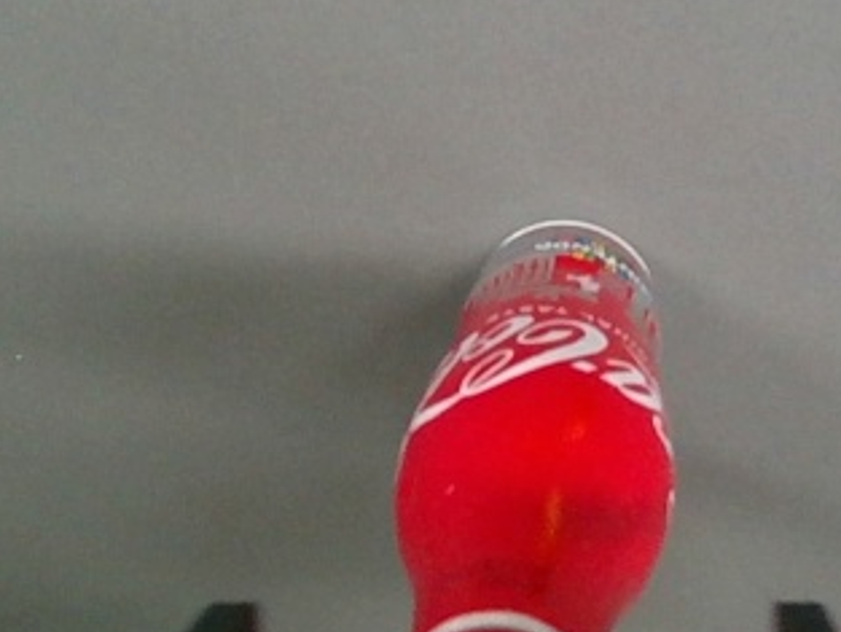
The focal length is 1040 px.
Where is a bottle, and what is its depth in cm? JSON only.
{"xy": [536, 488], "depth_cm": 16.0}
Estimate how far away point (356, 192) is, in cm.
28.9
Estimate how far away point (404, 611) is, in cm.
33.0
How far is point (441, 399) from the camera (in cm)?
18.7
